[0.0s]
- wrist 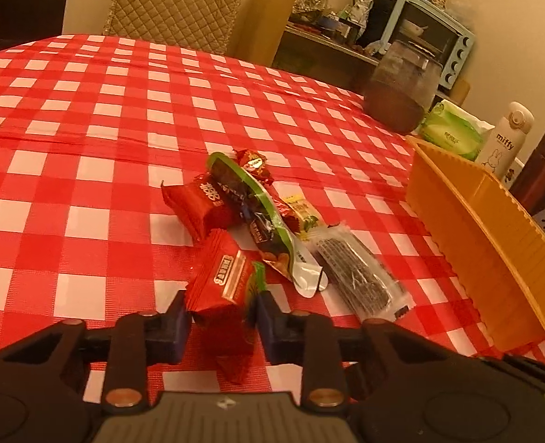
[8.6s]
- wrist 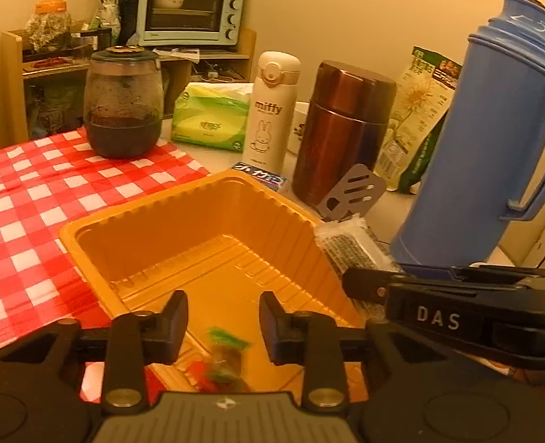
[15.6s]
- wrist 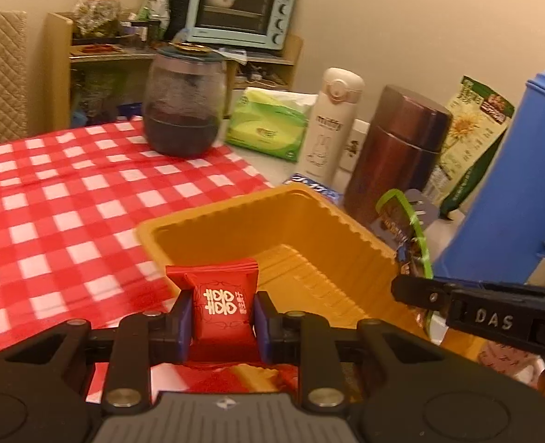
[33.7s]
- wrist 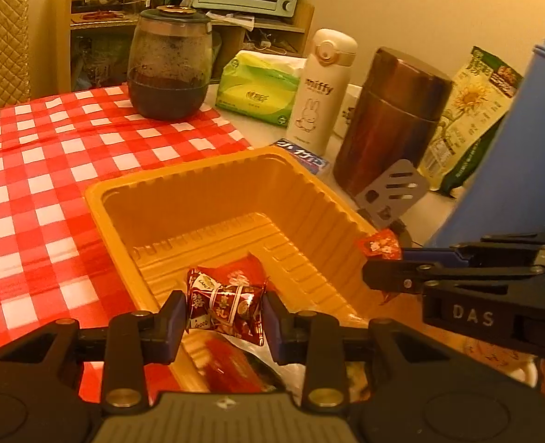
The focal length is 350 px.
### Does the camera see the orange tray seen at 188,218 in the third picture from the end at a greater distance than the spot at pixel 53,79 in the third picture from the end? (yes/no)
No.

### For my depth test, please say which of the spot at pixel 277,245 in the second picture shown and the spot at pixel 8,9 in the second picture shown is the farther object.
The spot at pixel 8,9 in the second picture shown.

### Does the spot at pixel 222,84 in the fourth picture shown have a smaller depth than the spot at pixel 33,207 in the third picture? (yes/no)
No.

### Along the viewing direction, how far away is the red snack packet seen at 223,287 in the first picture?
13.3 cm.

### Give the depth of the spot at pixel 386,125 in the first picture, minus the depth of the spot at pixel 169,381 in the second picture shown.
42.7 cm.

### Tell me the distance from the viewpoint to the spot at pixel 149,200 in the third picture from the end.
30.6 cm.

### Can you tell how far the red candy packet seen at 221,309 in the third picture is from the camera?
13.4 cm.

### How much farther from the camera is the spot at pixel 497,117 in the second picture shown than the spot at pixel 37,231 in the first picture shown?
10.3 cm.

